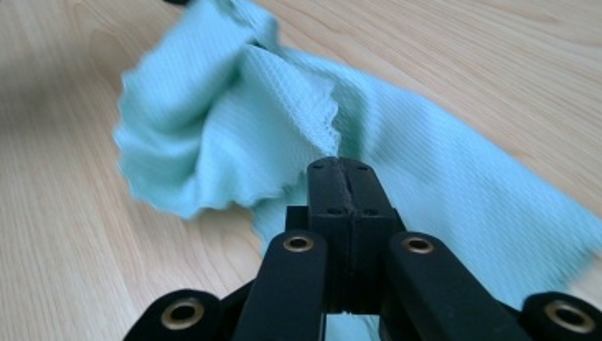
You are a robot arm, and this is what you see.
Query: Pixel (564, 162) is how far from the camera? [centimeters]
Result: Looks like 15.5 centimeters.
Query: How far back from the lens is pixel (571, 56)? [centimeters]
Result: Somewhere near 19.2 centimeters.
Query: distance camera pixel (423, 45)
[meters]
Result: It's about 0.216 meters away.
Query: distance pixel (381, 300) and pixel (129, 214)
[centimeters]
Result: Looks like 13.8 centimeters.
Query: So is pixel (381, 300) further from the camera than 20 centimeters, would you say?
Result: no
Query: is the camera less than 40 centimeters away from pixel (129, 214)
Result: yes
